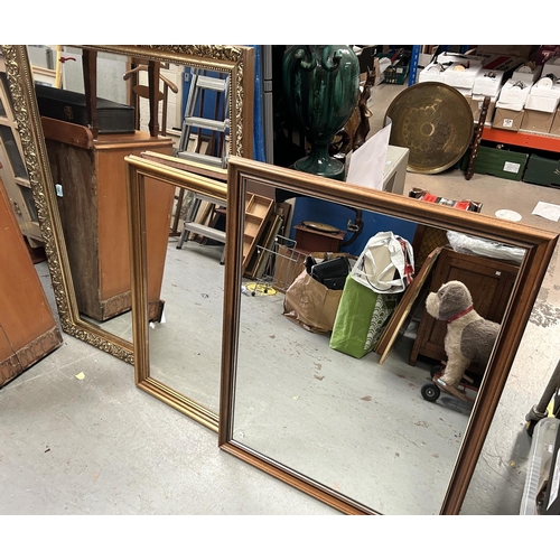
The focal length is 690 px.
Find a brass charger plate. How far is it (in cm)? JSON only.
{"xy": [431, 126], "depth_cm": 427.5}
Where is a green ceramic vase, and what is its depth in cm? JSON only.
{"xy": [320, 99], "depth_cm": 252.4}
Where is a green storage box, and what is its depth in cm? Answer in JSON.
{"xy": [498, 162], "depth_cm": 457.7}
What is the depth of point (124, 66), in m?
2.46
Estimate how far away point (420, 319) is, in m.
2.22
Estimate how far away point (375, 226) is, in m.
2.19
